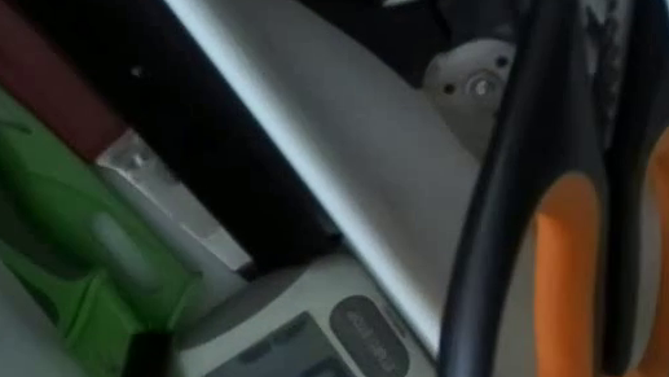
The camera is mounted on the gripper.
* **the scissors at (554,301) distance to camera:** 21 cm
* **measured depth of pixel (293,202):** 23 cm
